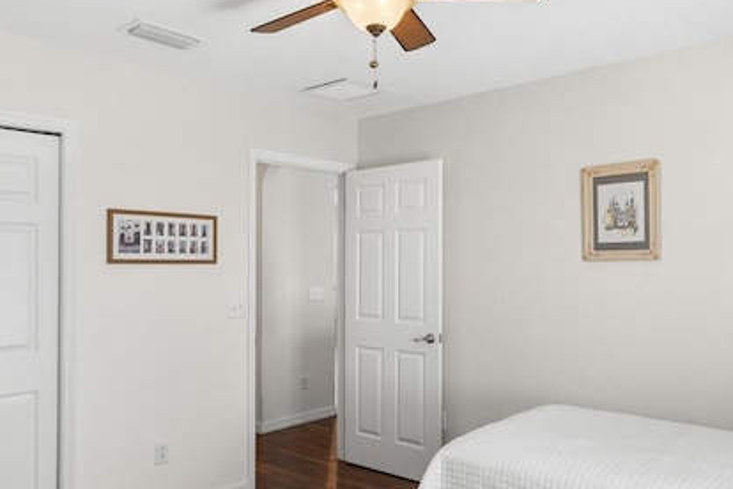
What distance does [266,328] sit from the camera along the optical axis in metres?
5.69

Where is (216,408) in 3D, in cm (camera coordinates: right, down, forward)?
(-88, 96, 398)

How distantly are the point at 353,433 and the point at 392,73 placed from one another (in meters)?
2.45

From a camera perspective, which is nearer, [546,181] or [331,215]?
[546,181]

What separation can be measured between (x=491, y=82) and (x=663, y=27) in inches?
42.8

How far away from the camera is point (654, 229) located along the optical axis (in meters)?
3.41

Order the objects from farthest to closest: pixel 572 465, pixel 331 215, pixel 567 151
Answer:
pixel 331 215 > pixel 567 151 > pixel 572 465

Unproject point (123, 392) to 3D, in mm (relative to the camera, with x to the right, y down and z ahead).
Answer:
(-1274, 776, 3569)

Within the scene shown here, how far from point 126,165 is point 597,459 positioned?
106 inches

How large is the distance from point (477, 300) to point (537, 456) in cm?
167

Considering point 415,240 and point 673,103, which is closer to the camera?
point 673,103

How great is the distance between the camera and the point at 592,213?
365cm

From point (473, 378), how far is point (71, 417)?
7.43ft

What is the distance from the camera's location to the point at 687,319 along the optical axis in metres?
3.30

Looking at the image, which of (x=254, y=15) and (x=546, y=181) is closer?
(x=254, y=15)

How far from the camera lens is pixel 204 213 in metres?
3.94

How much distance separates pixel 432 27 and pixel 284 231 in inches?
122

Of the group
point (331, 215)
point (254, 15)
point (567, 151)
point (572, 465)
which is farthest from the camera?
point (331, 215)

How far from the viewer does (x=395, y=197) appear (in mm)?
4492

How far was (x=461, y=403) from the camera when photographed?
13.9 ft

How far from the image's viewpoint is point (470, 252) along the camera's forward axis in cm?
421

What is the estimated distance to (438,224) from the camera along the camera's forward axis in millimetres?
4268

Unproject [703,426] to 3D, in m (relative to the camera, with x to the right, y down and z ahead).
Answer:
(1.62, 0.87, 3.20)
